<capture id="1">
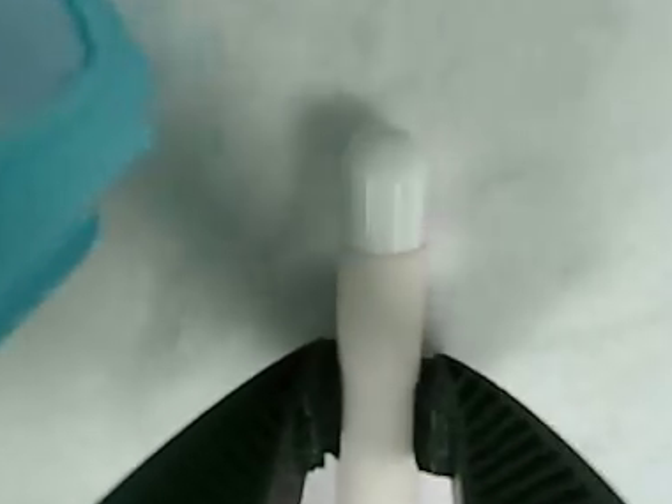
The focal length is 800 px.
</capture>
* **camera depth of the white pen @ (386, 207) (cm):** 12.3
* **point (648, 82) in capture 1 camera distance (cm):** 12.1
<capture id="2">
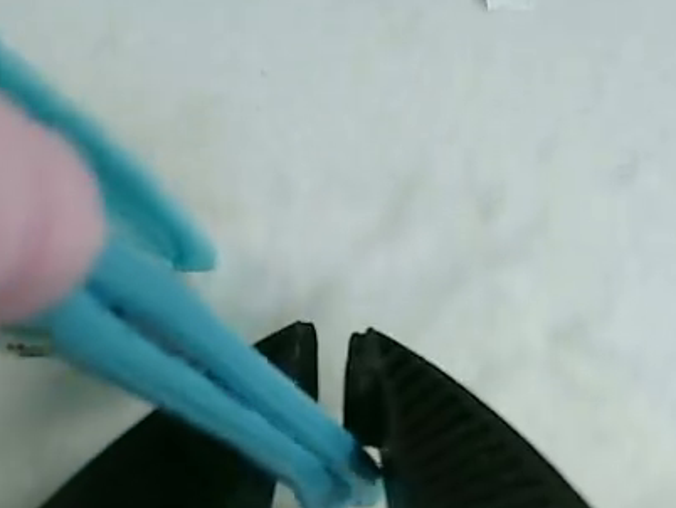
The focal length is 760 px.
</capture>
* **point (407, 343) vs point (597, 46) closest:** point (407, 343)
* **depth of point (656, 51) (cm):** 20.1
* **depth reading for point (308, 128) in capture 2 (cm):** 19.5
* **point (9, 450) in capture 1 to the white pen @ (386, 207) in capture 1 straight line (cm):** 8.1
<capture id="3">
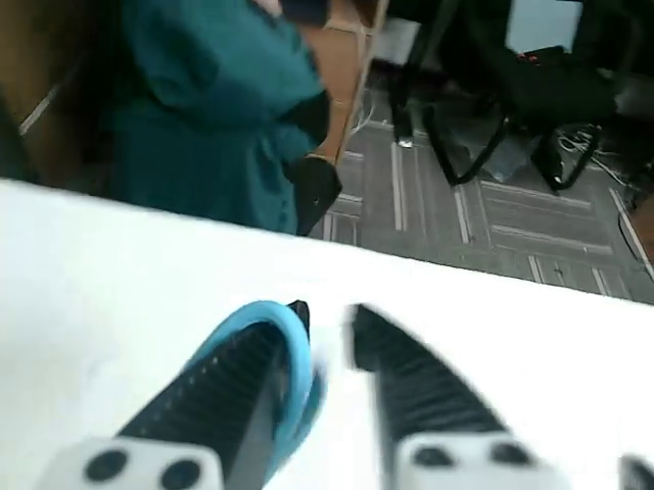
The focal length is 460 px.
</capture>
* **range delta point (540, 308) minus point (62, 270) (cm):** 7.1
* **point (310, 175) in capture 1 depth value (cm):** 12.7
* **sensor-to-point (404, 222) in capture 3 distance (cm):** 168.6
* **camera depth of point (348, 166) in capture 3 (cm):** 181.8
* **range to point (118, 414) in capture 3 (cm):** 35.2
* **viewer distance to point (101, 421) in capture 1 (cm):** 14.4
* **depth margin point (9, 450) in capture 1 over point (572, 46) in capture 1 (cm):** 2.7
